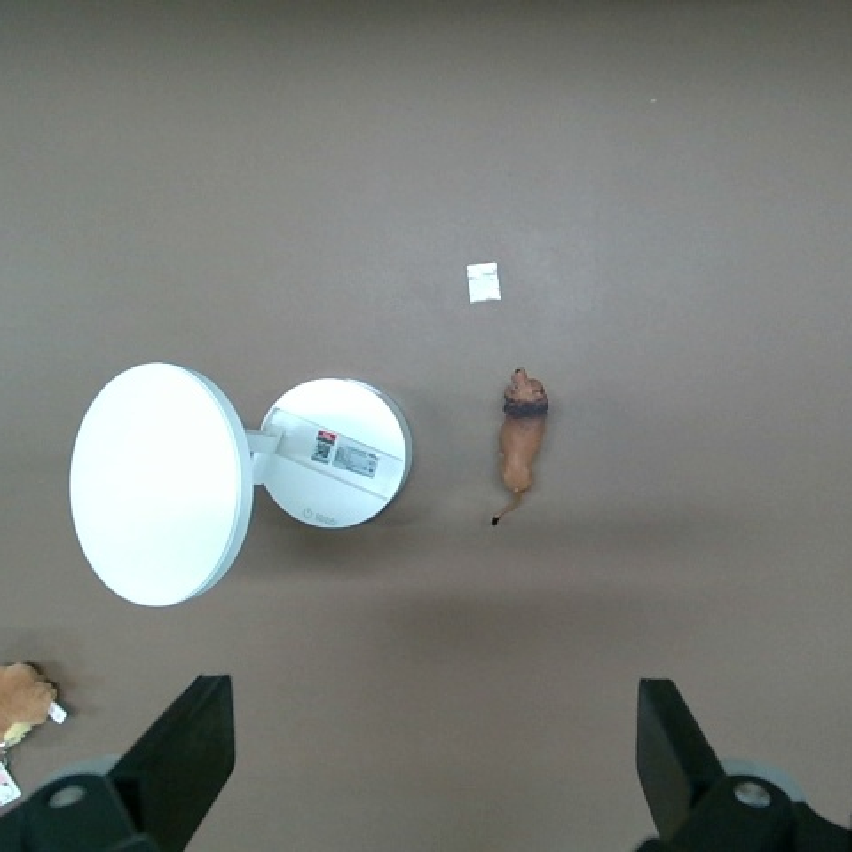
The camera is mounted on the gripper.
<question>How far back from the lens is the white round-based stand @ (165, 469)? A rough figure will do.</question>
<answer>About 321mm</answer>
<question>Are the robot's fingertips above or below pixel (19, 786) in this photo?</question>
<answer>Above</answer>
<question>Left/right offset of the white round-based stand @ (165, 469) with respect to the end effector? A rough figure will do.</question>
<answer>Left 138mm</answer>
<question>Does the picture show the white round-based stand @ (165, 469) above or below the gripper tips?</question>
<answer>Above</answer>
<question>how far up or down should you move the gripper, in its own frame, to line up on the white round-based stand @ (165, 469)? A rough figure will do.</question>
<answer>Up 32mm</answer>
